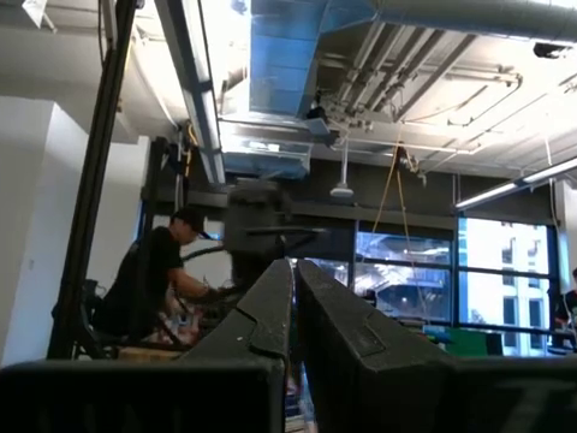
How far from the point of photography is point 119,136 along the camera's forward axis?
4.180 meters

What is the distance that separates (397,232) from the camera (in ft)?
15.658

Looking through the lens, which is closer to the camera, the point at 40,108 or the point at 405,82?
the point at 405,82

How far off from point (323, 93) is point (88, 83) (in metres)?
2.179

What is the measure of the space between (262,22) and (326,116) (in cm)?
155.4

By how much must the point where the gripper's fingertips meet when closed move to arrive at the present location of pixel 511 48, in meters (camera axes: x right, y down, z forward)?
(1.501, -1.153, 2.628)

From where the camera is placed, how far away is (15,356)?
319.0 cm

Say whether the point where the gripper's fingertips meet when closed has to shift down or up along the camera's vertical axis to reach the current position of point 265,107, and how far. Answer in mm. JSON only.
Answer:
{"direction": "up", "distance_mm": 924}

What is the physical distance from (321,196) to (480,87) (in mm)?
2159

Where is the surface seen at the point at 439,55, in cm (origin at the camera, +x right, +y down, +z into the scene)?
(108.4, -116.0, 289.7)

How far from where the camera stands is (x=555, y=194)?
15.554 feet

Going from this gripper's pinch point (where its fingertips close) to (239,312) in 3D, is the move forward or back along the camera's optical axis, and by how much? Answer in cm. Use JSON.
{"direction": "back", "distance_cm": 3.5}

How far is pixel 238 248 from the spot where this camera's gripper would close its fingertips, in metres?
0.300

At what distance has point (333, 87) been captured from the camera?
3.432 metres

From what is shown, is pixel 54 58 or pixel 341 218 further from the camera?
pixel 341 218

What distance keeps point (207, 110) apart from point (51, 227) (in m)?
1.995

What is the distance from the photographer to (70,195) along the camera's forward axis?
3.808 m

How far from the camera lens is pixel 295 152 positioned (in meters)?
4.289

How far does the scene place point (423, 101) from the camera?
348.0 cm

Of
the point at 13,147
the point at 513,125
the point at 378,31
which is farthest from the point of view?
the point at 513,125

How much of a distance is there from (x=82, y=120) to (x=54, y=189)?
2.349 feet

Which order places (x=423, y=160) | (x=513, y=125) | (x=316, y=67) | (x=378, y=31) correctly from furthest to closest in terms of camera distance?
1. (x=423, y=160)
2. (x=513, y=125)
3. (x=316, y=67)
4. (x=378, y=31)

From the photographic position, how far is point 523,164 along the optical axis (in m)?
4.413

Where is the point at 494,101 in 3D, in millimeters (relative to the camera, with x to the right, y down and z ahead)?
(1709, -956, 3366)

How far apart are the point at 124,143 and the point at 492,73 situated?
3.587 metres

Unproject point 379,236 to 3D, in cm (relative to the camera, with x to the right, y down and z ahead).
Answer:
(106.5, 23.4, 475.6)

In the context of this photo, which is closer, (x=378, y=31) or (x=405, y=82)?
(x=378, y=31)
